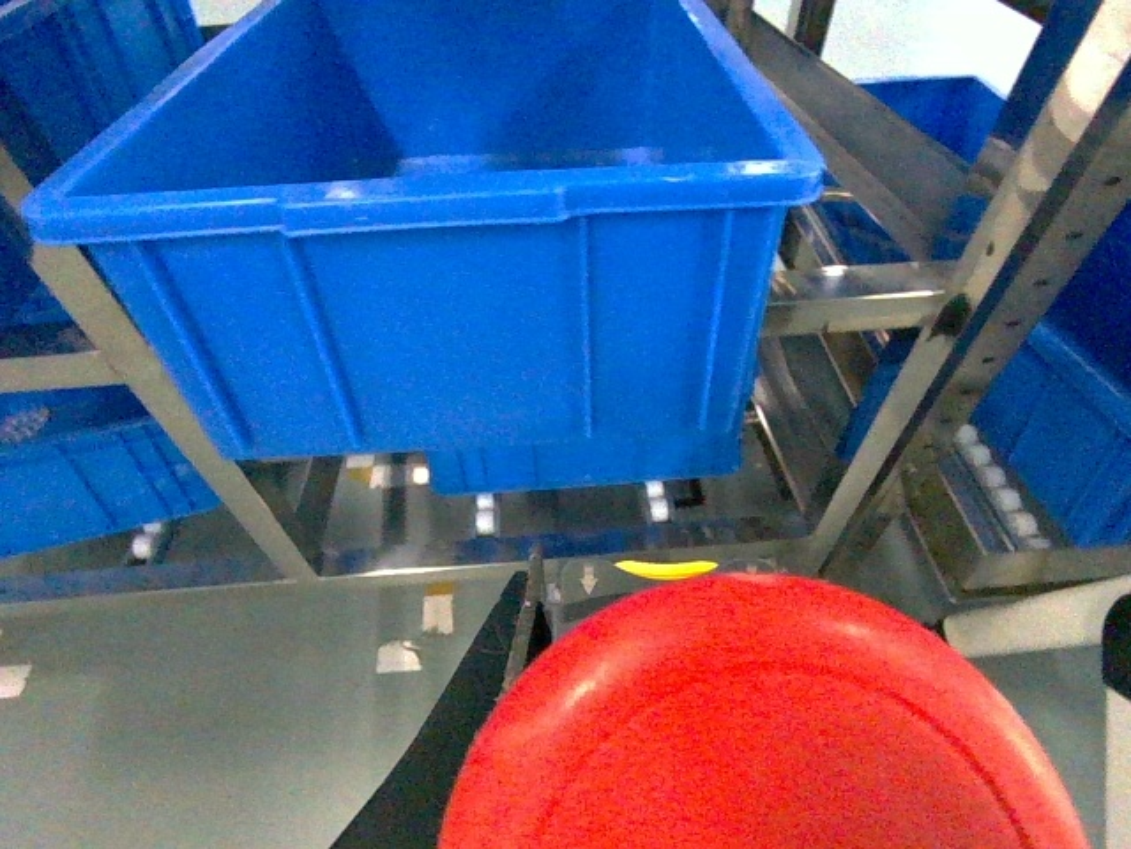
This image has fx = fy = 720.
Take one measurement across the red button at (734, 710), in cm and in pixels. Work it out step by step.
Actual size ≈ 5.2 cm
Edges: (493, 710), (1015, 710)
Size in the image = 1015 − 493 = 522 px
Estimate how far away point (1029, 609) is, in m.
0.83
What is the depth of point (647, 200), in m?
0.31
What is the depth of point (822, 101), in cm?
84.3
